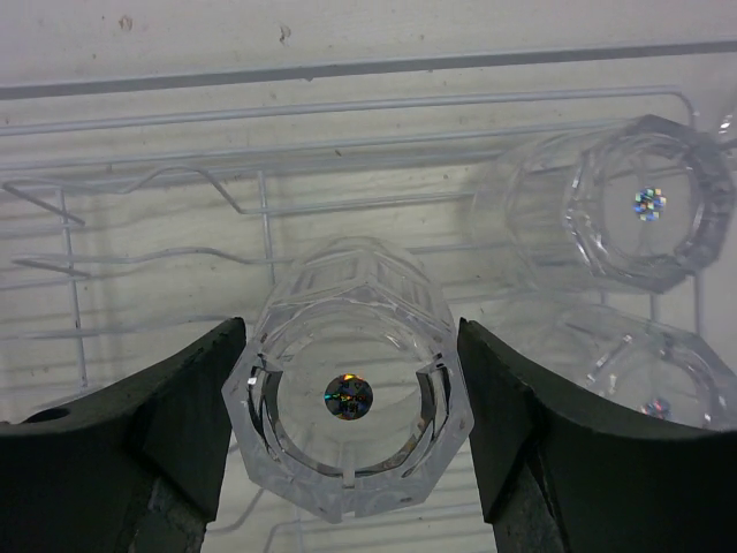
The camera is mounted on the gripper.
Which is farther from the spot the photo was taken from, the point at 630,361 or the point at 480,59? The point at 480,59.
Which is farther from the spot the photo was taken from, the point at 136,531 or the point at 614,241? The point at 614,241.
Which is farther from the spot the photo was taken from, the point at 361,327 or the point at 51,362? The point at 51,362.
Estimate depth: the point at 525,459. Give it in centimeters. 8.6 centimetres.
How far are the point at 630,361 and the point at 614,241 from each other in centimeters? 4.4 centimetres.
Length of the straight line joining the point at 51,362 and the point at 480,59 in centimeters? 31.0 centimetres.
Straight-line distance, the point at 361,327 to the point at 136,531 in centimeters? 6.5 centimetres.
